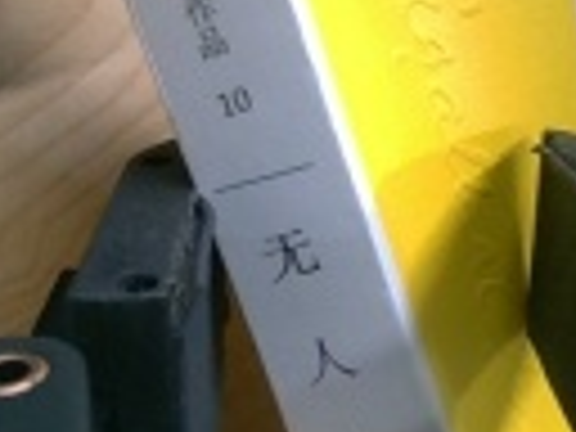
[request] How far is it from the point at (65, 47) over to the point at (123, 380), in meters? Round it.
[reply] Estimated: 0.18 m.
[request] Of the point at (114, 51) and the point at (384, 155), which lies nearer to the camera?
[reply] The point at (384, 155), I think.
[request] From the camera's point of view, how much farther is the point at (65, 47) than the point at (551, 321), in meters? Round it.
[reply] Close to 0.14 m.
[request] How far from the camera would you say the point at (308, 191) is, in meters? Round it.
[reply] 0.09 m or so.
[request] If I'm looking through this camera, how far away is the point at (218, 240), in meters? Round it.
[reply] Looks like 0.09 m.
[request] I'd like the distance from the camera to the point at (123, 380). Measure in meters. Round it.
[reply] 0.07 m.
